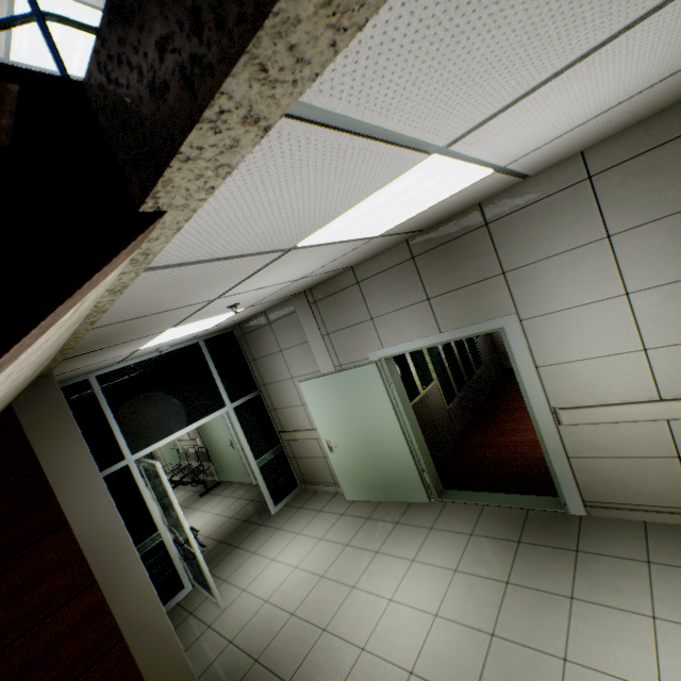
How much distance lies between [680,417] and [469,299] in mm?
1915

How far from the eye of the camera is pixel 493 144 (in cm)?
160

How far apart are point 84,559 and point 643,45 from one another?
13.9 feet

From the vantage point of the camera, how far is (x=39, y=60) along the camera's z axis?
3.93 metres

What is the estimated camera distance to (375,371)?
4434 mm

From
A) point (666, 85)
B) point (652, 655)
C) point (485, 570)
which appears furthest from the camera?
point (485, 570)

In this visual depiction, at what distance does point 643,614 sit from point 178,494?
30.3 feet

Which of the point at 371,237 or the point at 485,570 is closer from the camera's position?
the point at 371,237

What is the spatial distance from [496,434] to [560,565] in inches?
106

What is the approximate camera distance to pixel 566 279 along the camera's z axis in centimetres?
297

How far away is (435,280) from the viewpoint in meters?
3.68

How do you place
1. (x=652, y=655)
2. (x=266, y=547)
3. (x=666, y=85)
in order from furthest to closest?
(x=266, y=547) > (x=652, y=655) > (x=666, y=85)

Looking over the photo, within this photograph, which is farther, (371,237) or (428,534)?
(428,534)

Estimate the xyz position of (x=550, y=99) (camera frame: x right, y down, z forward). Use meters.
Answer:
(0.82, -0.94, 1.33)

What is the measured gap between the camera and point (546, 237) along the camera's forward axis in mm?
2967

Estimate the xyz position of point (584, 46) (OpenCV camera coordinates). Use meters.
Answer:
(0.73, -0.88, 1.02)

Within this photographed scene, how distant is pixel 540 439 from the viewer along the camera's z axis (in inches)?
139

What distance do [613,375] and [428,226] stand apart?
212cm

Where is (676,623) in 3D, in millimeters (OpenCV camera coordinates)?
(2303, 1938, 2336)

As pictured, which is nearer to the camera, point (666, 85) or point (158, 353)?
point (666, 85)

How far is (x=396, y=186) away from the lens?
5.47 ft

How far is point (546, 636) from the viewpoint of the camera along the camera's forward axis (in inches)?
101

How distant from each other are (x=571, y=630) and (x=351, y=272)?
384 cm
